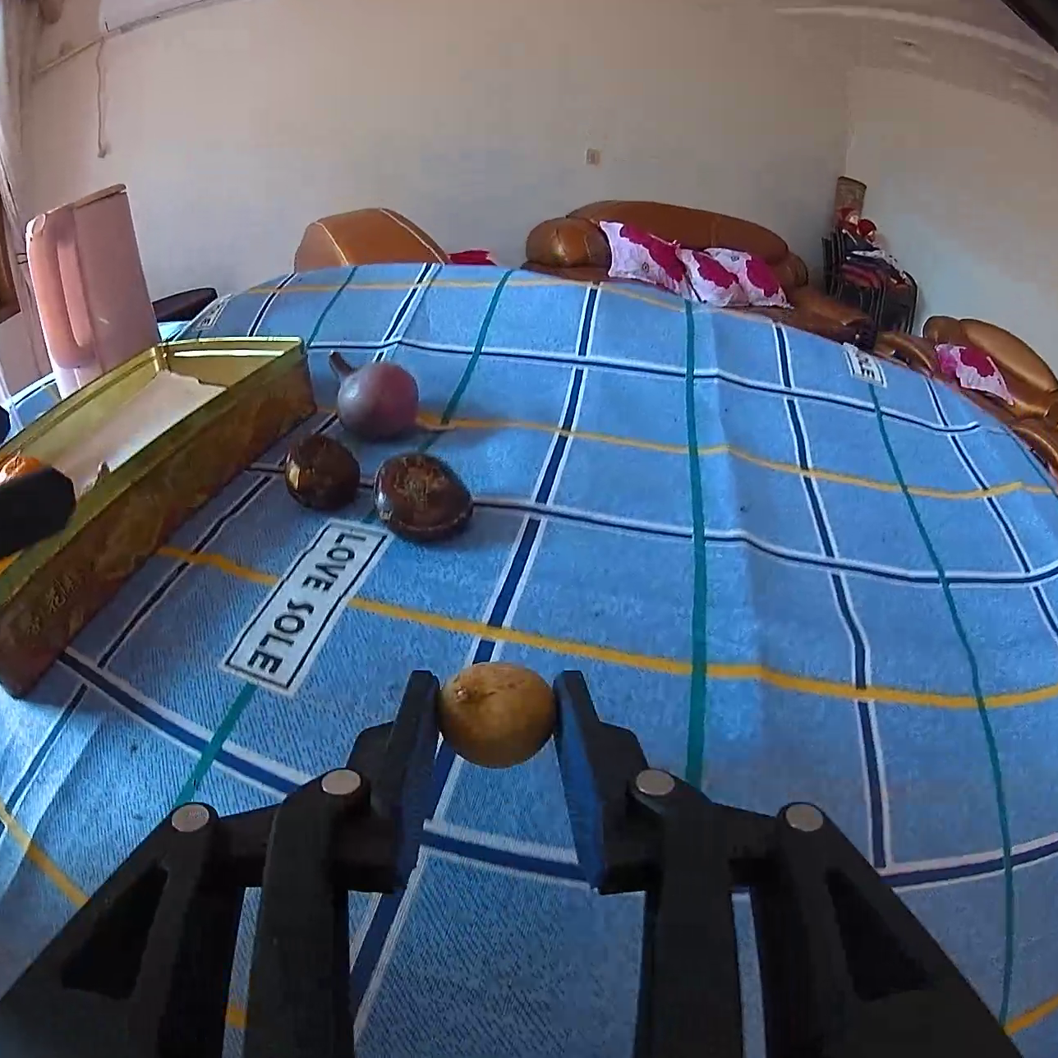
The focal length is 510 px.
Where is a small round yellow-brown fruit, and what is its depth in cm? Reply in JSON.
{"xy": [497, 714], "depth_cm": 10.3}
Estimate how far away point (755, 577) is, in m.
0.204
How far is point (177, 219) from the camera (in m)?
1.641
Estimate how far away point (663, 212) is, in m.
2.251
